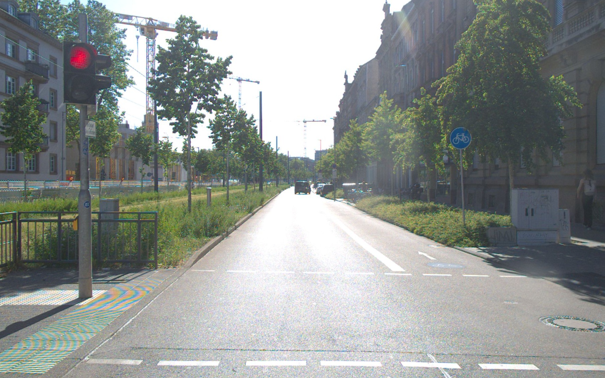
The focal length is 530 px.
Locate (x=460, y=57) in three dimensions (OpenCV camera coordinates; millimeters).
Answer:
(4651, -3690, 15679)

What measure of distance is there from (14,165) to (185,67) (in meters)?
39.0

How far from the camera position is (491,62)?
1508 centimetres

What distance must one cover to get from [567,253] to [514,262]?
1.76 metres

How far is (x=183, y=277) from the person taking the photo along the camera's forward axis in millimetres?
8778

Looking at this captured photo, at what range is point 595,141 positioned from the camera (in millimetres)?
19403

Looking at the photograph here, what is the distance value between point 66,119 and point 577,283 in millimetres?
58039

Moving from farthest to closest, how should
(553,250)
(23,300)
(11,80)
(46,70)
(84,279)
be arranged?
1. (46,70)
2. (11,80)
3. (553,250)
4. (84,279)
5. (23,300)

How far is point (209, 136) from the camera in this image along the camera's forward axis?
26.4m

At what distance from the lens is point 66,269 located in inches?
368

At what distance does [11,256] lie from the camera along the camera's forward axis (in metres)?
9.54

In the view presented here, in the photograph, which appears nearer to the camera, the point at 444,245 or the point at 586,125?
the point at 444,245

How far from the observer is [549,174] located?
893 inches

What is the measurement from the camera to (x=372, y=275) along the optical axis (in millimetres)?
9251

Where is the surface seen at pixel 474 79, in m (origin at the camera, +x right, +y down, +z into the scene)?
(5.44, -3.29, 16.79)

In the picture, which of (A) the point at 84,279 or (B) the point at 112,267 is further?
(B) the point at 112,267

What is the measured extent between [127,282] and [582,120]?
58.9 ft

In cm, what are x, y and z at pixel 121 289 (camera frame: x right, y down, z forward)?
(-256, 136, 757)

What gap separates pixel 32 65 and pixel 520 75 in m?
46.4

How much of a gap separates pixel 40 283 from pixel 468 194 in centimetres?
2869

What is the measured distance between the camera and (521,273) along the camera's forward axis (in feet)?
32.1

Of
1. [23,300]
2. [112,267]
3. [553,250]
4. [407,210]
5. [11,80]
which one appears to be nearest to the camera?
[23,300]

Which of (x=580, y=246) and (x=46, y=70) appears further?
(x=46, y=70)
